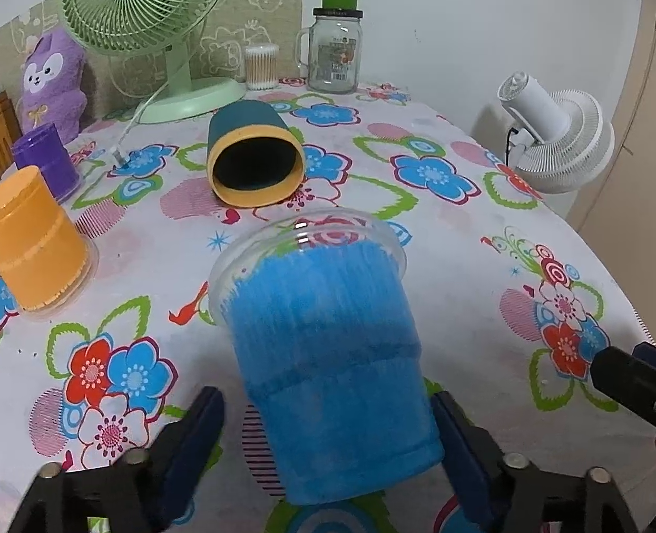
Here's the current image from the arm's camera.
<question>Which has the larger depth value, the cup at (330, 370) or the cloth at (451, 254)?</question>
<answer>I'd go with the cloth.</answer>
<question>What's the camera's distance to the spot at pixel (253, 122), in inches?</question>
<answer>The spot at pixel (253, 122) sits about 8.0 inches away.</answer>
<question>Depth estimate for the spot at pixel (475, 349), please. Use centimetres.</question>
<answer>15.3 centimetres.</answer>
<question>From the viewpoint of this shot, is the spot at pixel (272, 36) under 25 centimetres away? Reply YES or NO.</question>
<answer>NO</answer>
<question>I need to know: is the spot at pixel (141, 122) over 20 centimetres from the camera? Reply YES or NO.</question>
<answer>YES</answer>
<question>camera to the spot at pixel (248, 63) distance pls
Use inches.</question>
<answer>The spot at pixel (248, 63) sits about 17.2 inches away.</answer>
